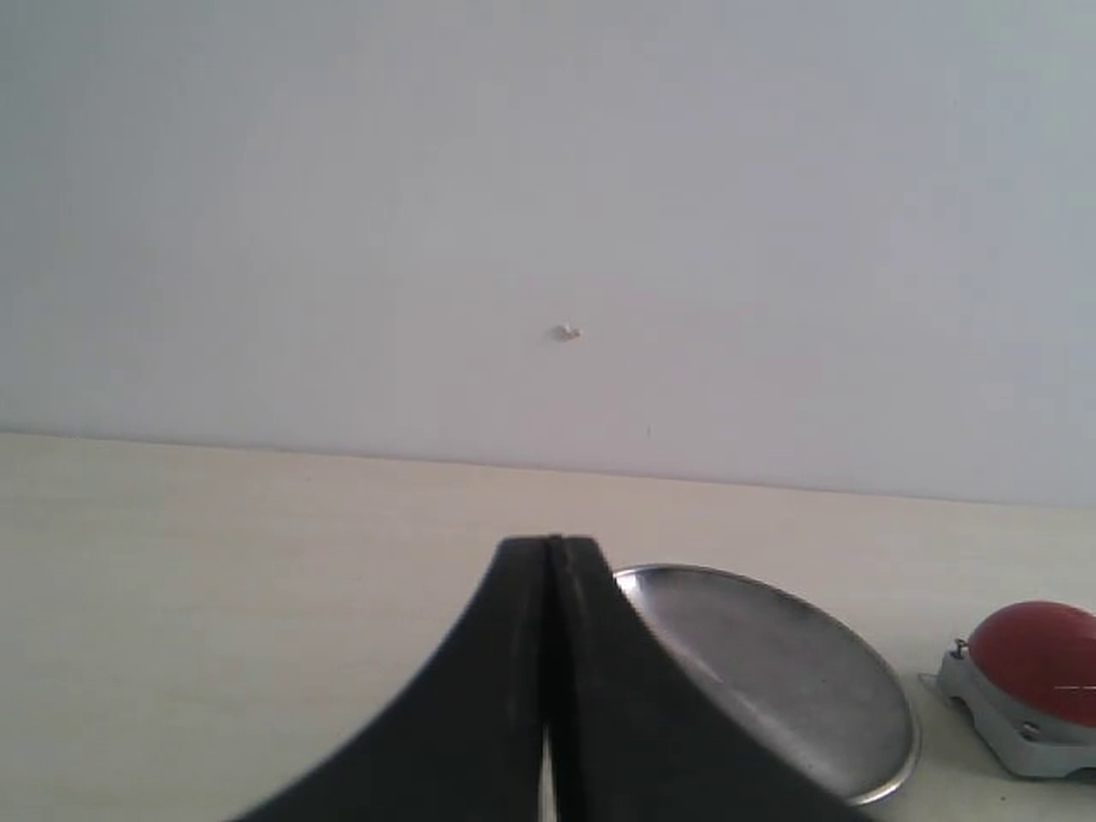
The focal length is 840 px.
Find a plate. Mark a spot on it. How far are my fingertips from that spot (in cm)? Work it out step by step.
Where the fingertips would meet: at (556, 597), depth ≈ 12.0 cm
Plate: at (780, 660), depth ≈ 51.8 cm
Forward = object depth - fingertip depth = 51.8 - 12.0 = 39.8 cm
Right of the fingertips ≈ 14.2 cm
Down from the fingertips ≈ 14.4 cm
Distance = √(forward² + right² + down²) = √(39.8² + 14.2² + 14.4²) = 44.6 cm
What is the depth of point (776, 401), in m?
0.736
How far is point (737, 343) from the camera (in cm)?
70.9
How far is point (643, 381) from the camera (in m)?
0.711
